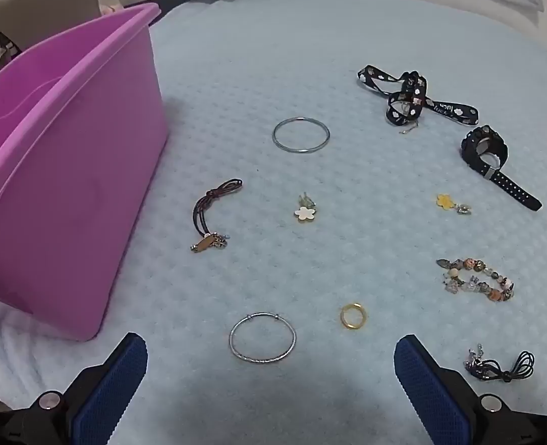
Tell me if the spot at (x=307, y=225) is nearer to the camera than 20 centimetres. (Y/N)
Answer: N.
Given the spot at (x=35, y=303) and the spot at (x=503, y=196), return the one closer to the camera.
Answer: The spot at (x=35, y=303) is closest.
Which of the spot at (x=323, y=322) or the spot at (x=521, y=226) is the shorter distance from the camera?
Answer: Should be the spot at (x=323, y=322).
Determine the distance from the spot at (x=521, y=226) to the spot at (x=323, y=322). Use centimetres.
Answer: 27.4 centimetres
